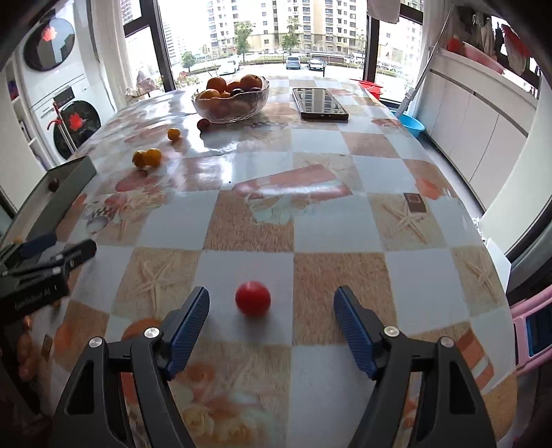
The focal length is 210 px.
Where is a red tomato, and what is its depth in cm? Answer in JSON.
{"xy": [253, 298], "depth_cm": 10.9}
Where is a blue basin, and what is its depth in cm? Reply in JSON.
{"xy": [412, 124], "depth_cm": 125.7}
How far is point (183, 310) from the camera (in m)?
0.091
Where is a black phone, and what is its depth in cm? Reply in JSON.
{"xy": [319, 103], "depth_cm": 29.7}
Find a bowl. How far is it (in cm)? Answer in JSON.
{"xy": [231, 110], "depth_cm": 26.1}
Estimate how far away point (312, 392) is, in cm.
8.9
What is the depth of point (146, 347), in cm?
6.2
